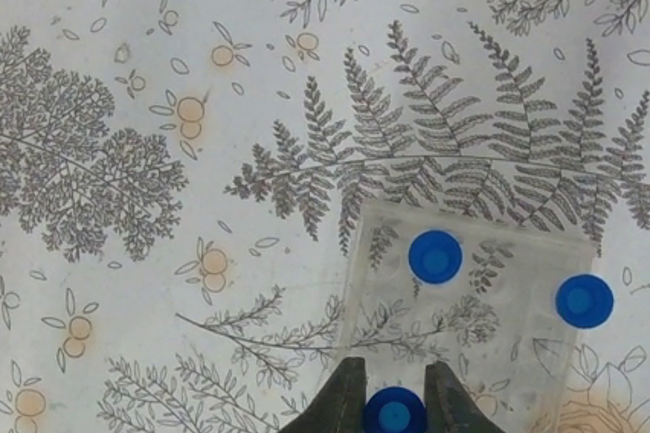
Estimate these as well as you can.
Is the floral-print table cover located at x=116, y=105 closer to the left or right edge of the photo?
Answer:
left
Hit the blue cap located at x=435, y=247 sideways toward the nearest side edge of the frame. Which way is that, left or right?
Answer:
right
